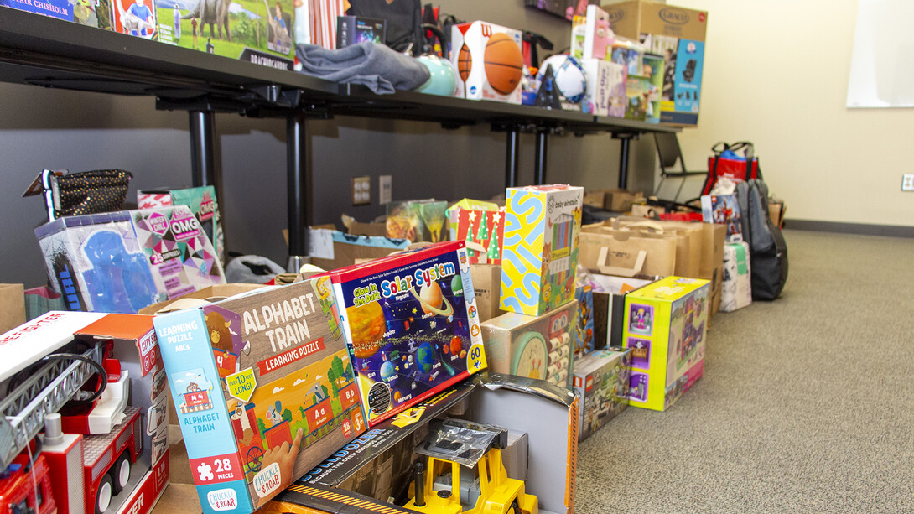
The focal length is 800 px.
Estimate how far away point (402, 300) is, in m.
1.25
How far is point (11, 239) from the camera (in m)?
1.63
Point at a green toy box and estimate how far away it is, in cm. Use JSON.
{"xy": [666, 340], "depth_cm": 191.4}
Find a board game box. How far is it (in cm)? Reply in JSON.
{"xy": [408, 325], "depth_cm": 125.9}
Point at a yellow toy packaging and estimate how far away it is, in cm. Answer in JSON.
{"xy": [540, 247], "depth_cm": 147.5}
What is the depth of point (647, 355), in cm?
194.2
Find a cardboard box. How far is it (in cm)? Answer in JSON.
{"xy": [260, 390], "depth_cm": 102.8}
